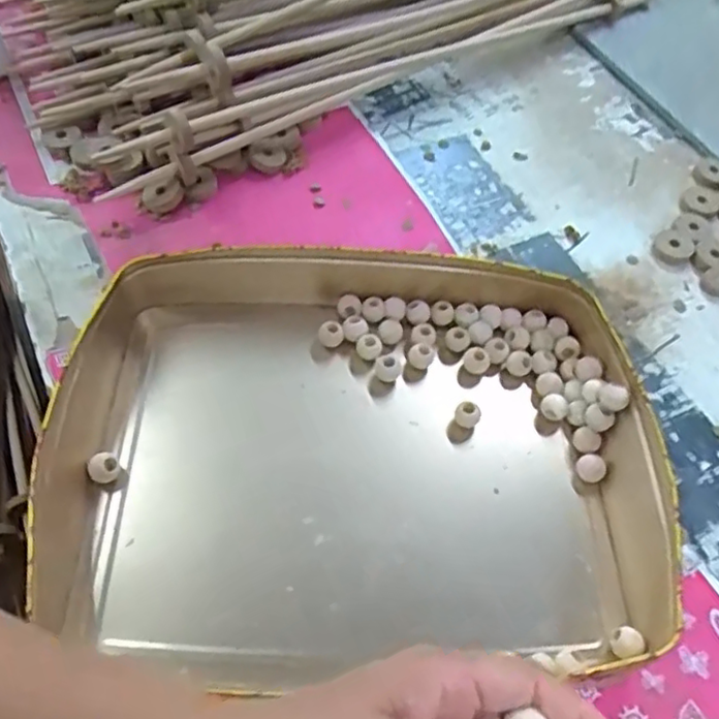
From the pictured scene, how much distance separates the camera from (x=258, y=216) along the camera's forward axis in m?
0.590

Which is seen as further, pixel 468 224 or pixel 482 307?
pixel 468 224

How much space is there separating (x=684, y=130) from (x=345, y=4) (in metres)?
0.373

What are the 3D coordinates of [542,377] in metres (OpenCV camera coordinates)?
(0.137, 0.013, 0.493)

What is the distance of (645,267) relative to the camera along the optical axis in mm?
591

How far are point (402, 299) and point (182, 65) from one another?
278 millimetres

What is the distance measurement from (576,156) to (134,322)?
1.498 ft

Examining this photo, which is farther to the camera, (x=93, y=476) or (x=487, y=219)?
(x=487, y=219)

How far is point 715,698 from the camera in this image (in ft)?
1.317

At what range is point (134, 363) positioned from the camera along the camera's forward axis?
0.491m

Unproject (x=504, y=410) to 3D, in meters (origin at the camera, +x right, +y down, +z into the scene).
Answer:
(0.109, 0.038, 0.494)

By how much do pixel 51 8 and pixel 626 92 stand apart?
600mm

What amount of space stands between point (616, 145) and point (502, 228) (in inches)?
7.35

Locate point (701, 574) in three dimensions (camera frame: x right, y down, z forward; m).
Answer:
(0.230, 0.145, 0.443)

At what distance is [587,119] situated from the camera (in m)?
0.698

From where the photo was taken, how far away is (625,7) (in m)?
0.771

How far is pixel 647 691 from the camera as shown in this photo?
1.317 ft

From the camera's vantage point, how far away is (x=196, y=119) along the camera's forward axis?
0.558 meters

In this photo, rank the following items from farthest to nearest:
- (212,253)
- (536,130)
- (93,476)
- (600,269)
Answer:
(536,130)
(600,269)
(212,253)
(93,476)

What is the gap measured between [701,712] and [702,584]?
0.079 metres

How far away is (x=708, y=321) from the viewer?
1.848ft

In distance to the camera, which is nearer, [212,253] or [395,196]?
[212,253]

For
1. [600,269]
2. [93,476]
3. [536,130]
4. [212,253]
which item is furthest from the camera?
[536,130]
